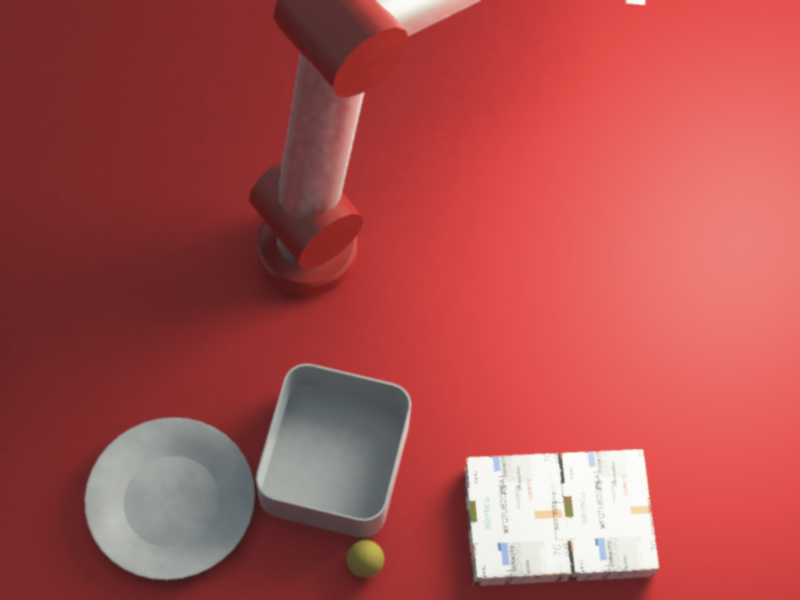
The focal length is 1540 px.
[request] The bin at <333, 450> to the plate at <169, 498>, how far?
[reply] 0.7 ft
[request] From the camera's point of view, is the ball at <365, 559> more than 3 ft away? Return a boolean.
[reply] true
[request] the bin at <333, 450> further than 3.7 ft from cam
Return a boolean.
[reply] true
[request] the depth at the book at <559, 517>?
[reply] 5.9 ft
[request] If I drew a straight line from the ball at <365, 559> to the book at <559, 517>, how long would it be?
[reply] 0.8 ft
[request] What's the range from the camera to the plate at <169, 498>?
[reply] 6.0 ft
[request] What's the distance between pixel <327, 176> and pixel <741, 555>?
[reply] 2.2 ft
